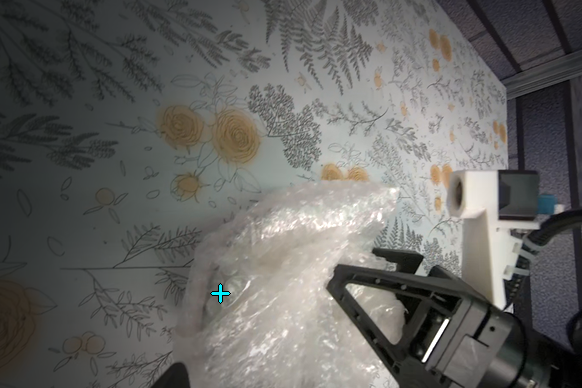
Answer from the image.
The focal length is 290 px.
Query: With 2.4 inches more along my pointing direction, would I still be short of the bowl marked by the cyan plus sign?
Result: no
